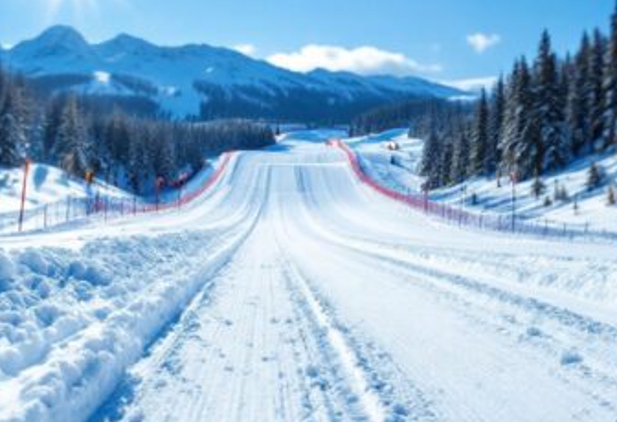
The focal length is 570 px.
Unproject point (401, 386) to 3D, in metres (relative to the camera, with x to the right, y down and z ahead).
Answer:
(0.87, 1.73, 5.52)

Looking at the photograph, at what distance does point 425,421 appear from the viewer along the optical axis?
460cm

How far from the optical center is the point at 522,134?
61.0m

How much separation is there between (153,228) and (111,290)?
73.9 ft

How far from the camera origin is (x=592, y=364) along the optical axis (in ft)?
20.8

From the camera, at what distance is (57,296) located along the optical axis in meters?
7.19

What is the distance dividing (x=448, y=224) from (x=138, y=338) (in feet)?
143

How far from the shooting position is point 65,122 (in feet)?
230

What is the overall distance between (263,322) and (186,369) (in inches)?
106

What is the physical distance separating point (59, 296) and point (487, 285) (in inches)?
340

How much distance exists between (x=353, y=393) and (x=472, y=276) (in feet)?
31.4

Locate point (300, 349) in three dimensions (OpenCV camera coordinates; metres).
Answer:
(-0.14, 1.73, 6.91)

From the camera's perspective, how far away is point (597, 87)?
215 ft

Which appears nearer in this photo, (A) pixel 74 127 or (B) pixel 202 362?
(B) pixel 202 362

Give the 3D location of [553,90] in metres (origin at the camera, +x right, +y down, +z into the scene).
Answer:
(23.78, -11.41, 60.88)

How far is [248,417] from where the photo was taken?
4.62m

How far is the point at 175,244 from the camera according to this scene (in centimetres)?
1867

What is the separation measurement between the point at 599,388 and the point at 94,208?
1778 inches

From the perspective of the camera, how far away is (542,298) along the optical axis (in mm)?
10516
